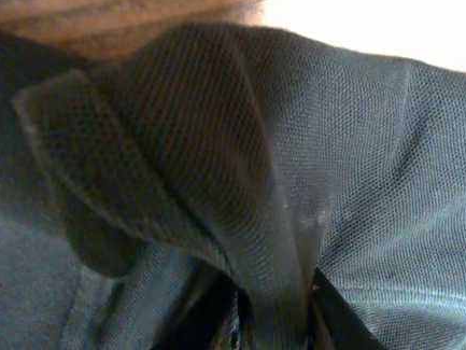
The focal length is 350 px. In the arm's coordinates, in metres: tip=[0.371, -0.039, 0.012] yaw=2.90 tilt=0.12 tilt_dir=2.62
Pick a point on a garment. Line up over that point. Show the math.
Garment: pixel (410, 189)
Spot straight below the gripper: (271, 280)
Gap right in the image ≈ 0.046 m
Gap up in the image ≈ 0.015 m
Image right, in the arm's axes = (cos(yaw), sin(yaw)) = (cos(2.90), sin(2.90)) = (-0.971, 0.239)
Image up, in the arm's axes = (-sin(yaw), cos(yaw)) = (-0.239, -0.971)
Move = gap right × image right + gap up × image up = 0.046 × (-0.971, 0.239) + 0.015 × (-0.239, -0.971) = (-0.048, -0.004) m
New position = tip + move = (0.371, -0.039) + (-0.048, -0.004) = (0.323, -0.043) m
Length of the move = √((-0.048)² + (-0.004)²) = 0.048 m
Already lined up (within 0.02 m)? 0.048 ≥ 0.02, so no
